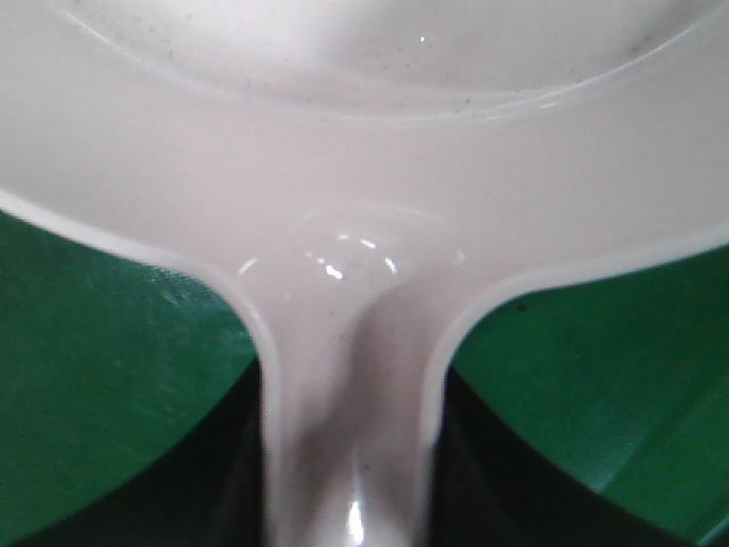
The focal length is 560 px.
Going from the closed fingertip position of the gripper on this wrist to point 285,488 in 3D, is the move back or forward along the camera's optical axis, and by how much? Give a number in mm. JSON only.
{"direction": "back", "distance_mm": 49}

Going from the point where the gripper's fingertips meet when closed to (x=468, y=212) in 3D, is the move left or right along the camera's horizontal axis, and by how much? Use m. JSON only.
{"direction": "right", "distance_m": 0.025}

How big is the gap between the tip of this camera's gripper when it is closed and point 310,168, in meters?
0.050

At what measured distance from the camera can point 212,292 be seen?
154mm

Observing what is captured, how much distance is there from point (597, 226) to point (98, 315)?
0.138m

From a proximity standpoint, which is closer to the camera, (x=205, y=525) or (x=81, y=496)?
(x=205, y=525)

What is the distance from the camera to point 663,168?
0.110 meters

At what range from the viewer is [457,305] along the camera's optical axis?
0.358 ft

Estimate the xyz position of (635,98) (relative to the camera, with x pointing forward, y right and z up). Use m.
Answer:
(0.120, 0.061, 0.031)

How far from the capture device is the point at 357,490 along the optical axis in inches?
4.46

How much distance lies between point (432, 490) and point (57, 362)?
14.6 cm

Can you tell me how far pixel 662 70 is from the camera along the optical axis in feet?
0.392

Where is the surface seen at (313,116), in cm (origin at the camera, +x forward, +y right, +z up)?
(13.6, -0.8, 3.1)

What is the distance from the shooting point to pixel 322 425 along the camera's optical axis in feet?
0.292

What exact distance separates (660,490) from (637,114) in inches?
5.32

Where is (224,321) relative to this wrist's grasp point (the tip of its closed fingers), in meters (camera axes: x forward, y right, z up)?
(0.039, -0.035, 0.009)

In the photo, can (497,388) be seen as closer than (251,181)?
No

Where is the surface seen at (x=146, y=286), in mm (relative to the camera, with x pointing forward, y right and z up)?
(162, -57, -11)

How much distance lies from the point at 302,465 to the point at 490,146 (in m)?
0.086

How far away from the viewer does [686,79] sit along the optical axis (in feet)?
0.379

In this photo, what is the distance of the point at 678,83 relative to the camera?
116mm

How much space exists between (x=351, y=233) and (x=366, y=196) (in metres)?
0.010

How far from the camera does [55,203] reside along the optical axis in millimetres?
113

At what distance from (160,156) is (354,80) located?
49 mm

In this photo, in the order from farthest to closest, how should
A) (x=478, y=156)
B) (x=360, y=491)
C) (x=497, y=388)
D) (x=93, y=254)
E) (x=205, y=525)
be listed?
1. (x=497, y=388)
2. (x=93, y=254)
3. (x=478, y=156)
4. (x=360, y=491)
5. (x=205, y=525)

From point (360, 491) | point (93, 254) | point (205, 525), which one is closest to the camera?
point (205, 525)
